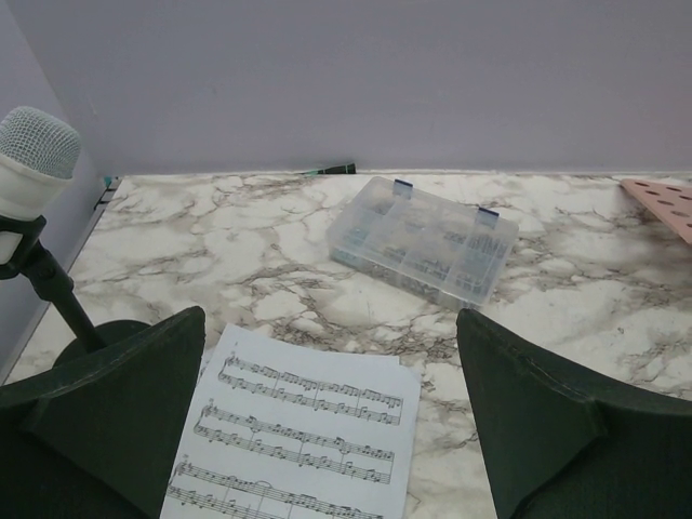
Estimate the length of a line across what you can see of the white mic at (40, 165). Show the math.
Physical size ≈ 6.6 cm
Endpoints: (40, 110), (40, 214)
Size in pixels = 214 - 110 = 104 px
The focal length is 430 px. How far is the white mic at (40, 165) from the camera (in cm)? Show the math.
Distance from the camera = focal length * physical size / size in pixels = 430 * 6.6 / 104 = 27.3 cm
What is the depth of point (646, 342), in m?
0.452
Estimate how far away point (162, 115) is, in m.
0.599
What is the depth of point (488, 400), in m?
0.118
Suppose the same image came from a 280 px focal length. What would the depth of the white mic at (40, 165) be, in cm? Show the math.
Distance from the camera = focal length * physical size / size in pixels = 280 * 6.6 / 104 = 17.8 cm
